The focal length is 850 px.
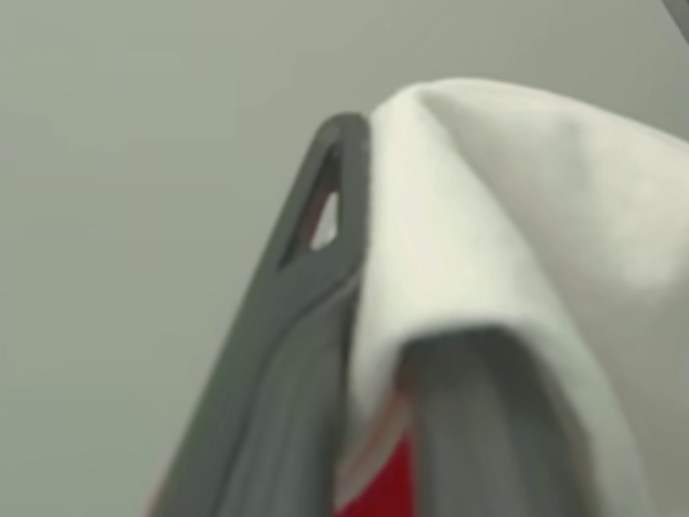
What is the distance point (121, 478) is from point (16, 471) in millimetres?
68

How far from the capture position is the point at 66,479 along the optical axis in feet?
1.807

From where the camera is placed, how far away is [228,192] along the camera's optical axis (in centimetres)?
56.7

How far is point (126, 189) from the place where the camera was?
1.734ft

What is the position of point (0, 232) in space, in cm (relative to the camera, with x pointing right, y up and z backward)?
(-19.9, 1.6, -49.2)

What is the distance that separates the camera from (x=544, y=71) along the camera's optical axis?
2.289 ft

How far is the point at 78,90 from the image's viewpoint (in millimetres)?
497

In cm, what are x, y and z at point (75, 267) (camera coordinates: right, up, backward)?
(-16.4, -0.4, -52.2)

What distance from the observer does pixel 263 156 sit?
57.6 centimetres

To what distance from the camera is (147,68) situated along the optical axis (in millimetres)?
518

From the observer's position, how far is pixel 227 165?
56.3cm

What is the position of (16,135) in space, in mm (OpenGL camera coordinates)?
(-191, 71, -484)

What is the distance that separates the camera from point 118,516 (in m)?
0.573
